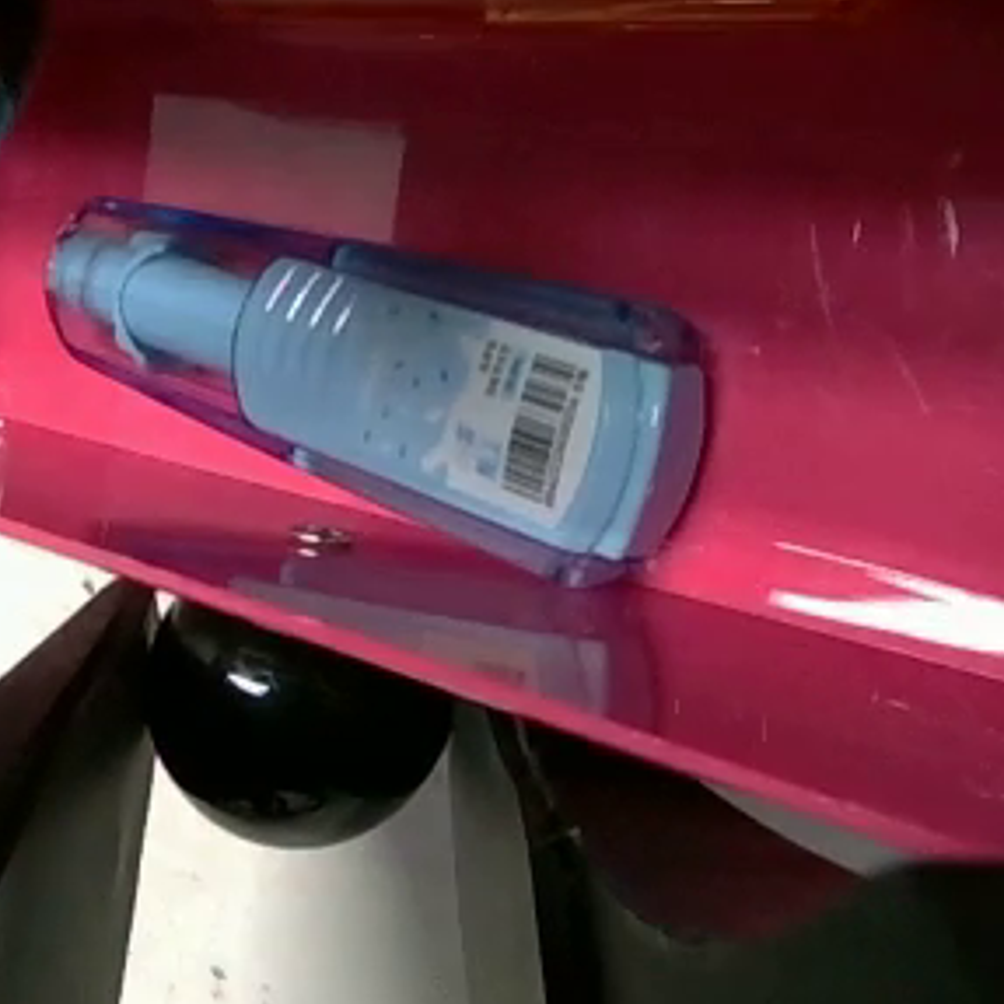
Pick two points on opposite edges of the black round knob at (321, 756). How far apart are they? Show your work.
Real size ~ 2.6 cm
Edges: (150, 696), (414, 789)
Size in the image = sqrt((414 - 150)**2 + (789 - 696)**2) = 280 px
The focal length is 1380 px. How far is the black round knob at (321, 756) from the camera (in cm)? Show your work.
Depth = focal length * real size / size in the image = 1380 * 2.6 / 280 = 12.8 cm
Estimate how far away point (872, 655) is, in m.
0.117
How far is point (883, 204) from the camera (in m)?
0.118
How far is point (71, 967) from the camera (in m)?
0.103
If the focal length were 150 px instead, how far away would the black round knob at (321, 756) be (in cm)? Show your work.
Depth = focal length * real size / size in the image = 150 * 2.6 / 280 = 1.4 cm
